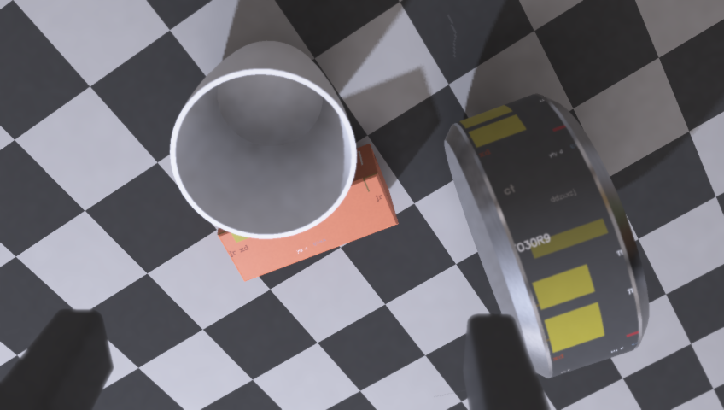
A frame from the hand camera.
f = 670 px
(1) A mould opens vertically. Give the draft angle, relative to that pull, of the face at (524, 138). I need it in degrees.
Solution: 16
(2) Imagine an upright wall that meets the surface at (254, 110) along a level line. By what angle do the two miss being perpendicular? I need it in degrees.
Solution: 0
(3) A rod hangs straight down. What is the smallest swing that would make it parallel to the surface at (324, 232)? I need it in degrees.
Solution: 90
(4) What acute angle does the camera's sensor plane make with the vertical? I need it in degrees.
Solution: 62
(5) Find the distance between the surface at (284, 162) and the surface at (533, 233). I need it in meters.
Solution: 0.09
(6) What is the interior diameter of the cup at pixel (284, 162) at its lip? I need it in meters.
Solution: 0.05
